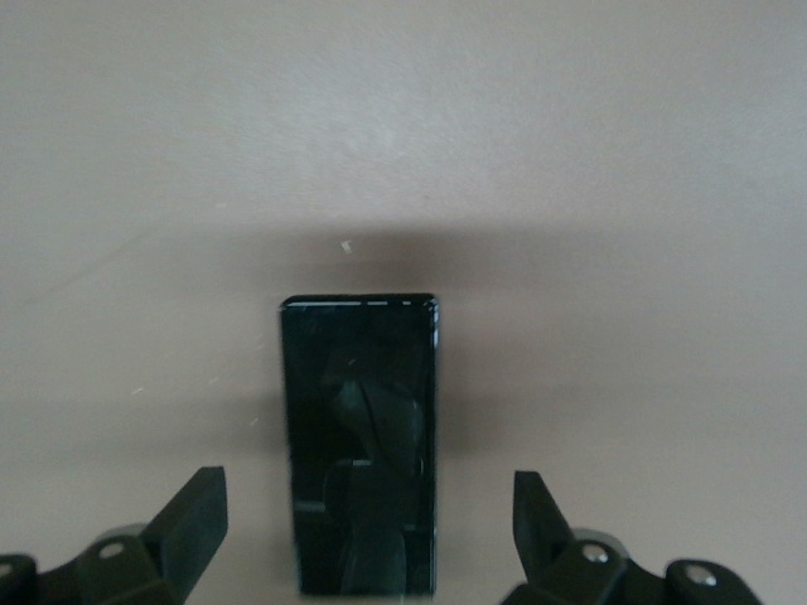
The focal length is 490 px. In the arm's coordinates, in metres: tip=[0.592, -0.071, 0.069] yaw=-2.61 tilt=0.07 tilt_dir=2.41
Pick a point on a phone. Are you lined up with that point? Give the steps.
Phone: pixel (359, 353)
Spot straight below the gripper: (378, 416)
Error right in the image ≈ -0.007 m
Error up in the image ≈ 0.029 m
Image right, in the arm's axes = (cos(yaw), sin(yaw)) = (cos(-2.61), sin(-2.61)) = (-0.862, -0.507)
Image up, in the arm's axes = (-sin(yaw), cos(yaw)) = (0.507, -0.862)
Move = error right * image right + error up * image up = -0.007 * (-0.862, -0.507) + 0.029 * (0.507, -0.862) = (0.021, -0.021) m
Target = tip + move = (0.592, -0.071) + (0.021, -0.021) = (0.613, -0.092) m
Distance to move = sqrt(0.021^2 + (-0.021)^2) = 0.030 m
Lined up (within 0.02 m)? 0.030 >= 0.02, so no
